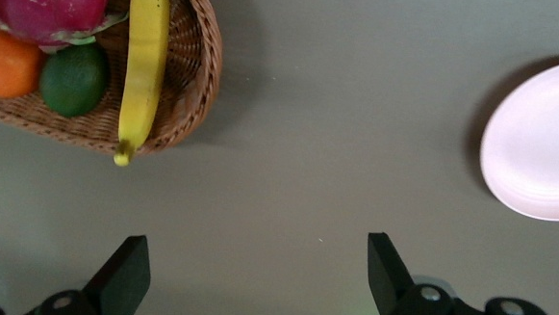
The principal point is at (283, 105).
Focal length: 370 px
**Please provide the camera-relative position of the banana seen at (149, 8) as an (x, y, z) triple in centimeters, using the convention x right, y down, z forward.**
[-12.7, -9.2, 35.1]

